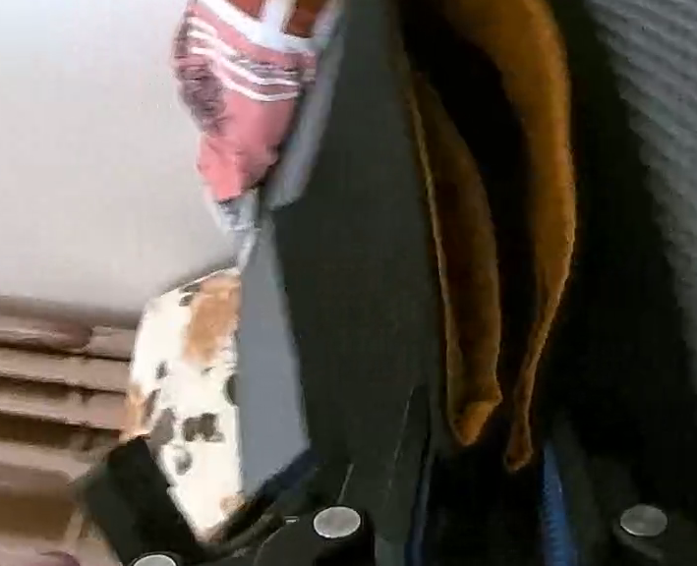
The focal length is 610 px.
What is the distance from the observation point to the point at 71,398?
4.106 ft

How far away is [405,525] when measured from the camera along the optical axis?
0.083m

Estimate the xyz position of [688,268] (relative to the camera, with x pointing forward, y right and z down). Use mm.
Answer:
(121, 76, -3)

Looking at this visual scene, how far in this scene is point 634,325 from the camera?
0.135 meters

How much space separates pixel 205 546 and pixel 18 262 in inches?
41.44

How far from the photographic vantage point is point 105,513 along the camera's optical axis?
0.957ft

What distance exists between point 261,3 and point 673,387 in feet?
1.573

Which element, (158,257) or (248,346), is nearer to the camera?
(248,346)

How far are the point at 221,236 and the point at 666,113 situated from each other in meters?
1.056

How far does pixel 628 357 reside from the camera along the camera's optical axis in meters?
0.135

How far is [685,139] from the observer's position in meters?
0.123

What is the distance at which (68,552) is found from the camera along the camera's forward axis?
110.8 centimetres

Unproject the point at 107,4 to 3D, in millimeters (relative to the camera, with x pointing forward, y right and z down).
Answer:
(681, -330, -344)

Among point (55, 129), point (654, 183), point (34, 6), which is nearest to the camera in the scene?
point (654, 183)

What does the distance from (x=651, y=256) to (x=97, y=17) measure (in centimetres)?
77.6

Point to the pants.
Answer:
[372, 213]

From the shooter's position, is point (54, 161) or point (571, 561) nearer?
point (571, 561)

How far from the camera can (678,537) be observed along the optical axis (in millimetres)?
70
